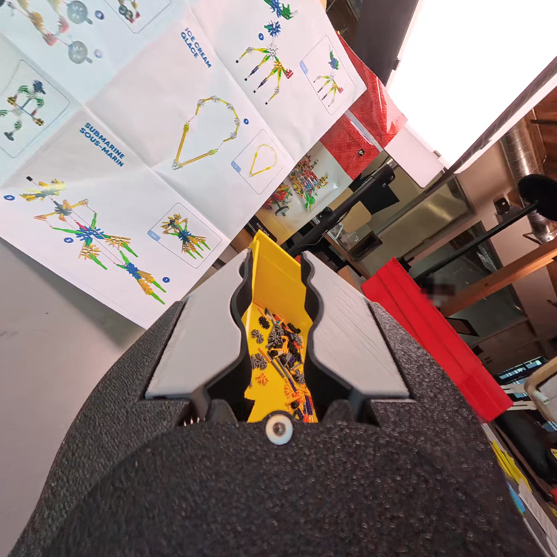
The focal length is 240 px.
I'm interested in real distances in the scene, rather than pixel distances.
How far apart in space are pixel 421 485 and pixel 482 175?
15.872ft

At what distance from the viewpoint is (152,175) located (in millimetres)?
263

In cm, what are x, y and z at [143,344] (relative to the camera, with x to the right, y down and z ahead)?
(-4.4, 2.1, 7.6)

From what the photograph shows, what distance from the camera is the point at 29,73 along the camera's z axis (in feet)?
0.69

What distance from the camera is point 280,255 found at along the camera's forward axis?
0.36m

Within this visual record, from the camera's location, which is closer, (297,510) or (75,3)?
(297,510)

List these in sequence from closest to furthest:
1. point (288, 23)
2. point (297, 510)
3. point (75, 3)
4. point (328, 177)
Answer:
1. point (297, 510)
2. point (75, 3)
3. point (288, 23)
4. point (328, 177)

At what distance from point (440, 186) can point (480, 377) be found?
14.994 feet

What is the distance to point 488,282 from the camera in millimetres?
3369

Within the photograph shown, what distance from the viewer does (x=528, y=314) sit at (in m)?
4.95

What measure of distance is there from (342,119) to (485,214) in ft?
15.79

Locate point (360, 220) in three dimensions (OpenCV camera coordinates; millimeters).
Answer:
(628, -444, 1814)

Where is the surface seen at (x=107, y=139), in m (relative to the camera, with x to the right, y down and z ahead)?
(-0.172, -0.140, 0.238)

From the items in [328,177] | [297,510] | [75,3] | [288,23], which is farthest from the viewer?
[328,177]

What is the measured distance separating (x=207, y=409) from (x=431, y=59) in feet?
1.69

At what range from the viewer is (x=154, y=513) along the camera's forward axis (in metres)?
0.04

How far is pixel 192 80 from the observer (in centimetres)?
25.6

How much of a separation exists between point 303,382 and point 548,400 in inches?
25.77

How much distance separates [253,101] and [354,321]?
0.31m

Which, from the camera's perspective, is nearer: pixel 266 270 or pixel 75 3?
pixel 75 3

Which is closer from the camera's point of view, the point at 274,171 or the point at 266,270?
the point at 274,171

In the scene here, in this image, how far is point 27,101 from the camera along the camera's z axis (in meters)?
0.21

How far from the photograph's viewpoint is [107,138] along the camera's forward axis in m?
0.24
